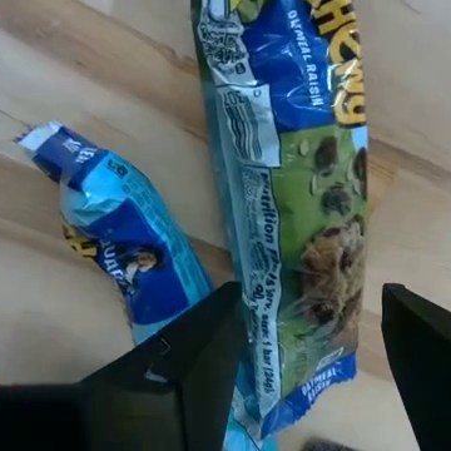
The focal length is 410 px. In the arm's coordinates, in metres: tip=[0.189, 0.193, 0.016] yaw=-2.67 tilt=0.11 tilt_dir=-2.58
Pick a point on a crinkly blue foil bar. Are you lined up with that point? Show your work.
Crinkly blue foil bar: pixel (297, 214)
Spot straight below the gripper: (313, 300)
Gap right in the image ≈ -0.005 m
Gap up in the image ≈ 0.027 m
Image right, in the arm's axes = (cos(yaw), sin(yaw)) = (cos(-2.67), sin(-2.67)) = (-0.891, -0.454)
Image up, in the arm's axes = (-sin(yaw), cos(yaw)) = (0.454, -0.891)
Move = gap right × image right + gap up × image up = -0.005 × (-0.891, -0.454) + 0.027 × (0.454, -0.891) = (0.017, -0.022) m
Goal = tip + move = (0.189, 0.193) + (0.017, -0.022) = (0.206, 0.171) m
Distance to move = √(0.017² + (-0.022)²) = 0.028 m
Lined up (within 0.02 m)? 0.028 ≥ 0.02, so no
